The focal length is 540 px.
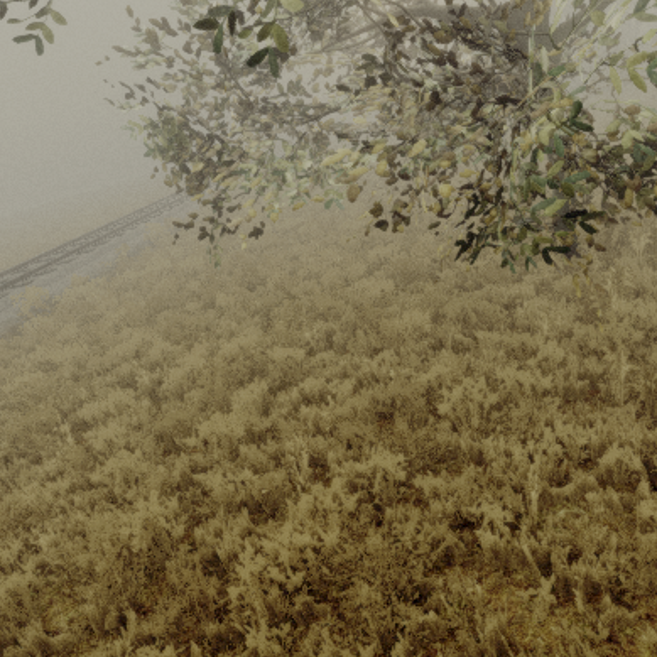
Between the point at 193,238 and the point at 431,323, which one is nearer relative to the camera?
the point at 431,323

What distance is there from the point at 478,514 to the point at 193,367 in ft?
17.5

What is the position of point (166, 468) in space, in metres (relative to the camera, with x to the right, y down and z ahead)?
(-1.83, 1.61, 6.60)

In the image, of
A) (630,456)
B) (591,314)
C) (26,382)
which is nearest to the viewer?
(630,456)

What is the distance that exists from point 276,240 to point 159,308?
3.95 metres

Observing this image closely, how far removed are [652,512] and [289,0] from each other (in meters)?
4.44

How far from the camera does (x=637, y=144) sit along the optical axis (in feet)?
14.8

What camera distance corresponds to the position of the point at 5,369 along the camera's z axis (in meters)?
11.1

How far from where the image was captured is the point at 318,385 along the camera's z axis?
7338 millimetres

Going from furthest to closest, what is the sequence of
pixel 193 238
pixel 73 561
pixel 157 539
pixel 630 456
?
pixel 193 238 → pixel 157 539 → pixel 73 561 → pixel 630 456

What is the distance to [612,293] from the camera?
664cm

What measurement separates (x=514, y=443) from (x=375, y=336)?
3.12 meters

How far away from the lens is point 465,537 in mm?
4503

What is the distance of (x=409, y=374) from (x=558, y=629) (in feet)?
13.1

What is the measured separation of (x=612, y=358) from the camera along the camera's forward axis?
5.29 metres

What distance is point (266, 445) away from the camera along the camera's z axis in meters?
6.72

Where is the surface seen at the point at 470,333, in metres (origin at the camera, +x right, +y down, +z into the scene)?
(2.14, 0.07, 7.85)

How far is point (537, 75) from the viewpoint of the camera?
3.36m

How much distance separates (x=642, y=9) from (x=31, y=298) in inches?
564

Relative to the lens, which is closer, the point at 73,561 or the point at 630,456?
the point at 630,456

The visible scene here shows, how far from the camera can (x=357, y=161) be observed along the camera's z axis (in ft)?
20.6

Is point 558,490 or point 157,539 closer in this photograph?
point 558,490

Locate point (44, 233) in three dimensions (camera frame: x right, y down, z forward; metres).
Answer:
(-14.67, -5.04, 30.11)
